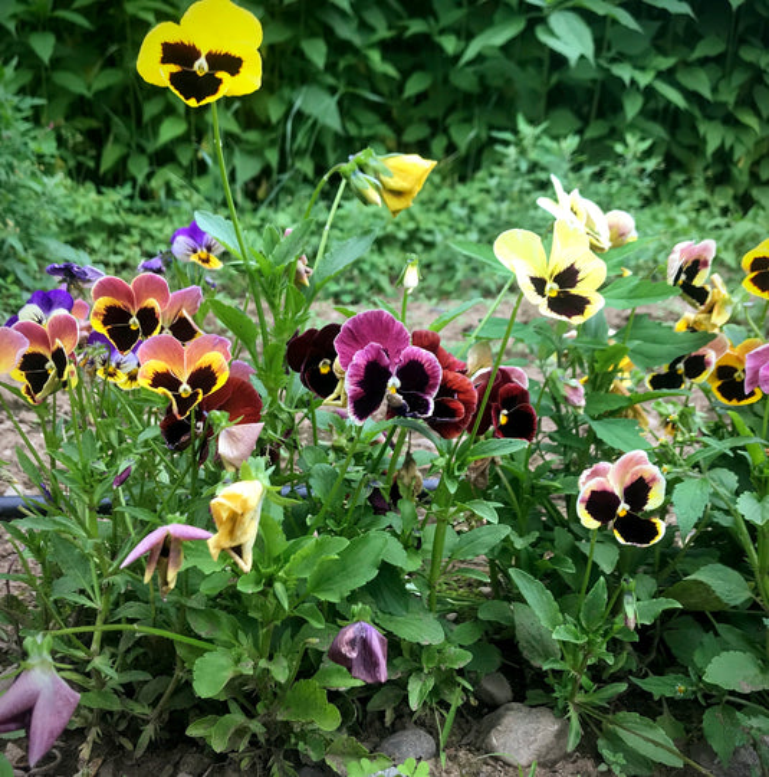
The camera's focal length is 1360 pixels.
Question: I want to know how far the green leaf near (x=710, y=589) is from the camera. Report lengths in millimeters. A rough figure will do. Answer in a sentence.
Answer: From the lens, the green leaf near (x=710, y=589) is about 787 mm away.

Question: What depth would a depth sensor at the camera report for the green flower stem near (x=237, y=222) in millimeters? A rough figure will do. Answer in a sentence.
Answer: The range from the camera to the green flower stem near (x=237, y=222) is 725 mm.

Question: distance the serrated leaf near (x=646, y=738) and the surface at (x=575, y=300)
Report lengths in millimeters. A rough figure will do. Answer in a sentence.
Answer: Going straight from the serrated leaf near (x=646, y=738) to the surface at (x=575, y=300) covers 254 mm.

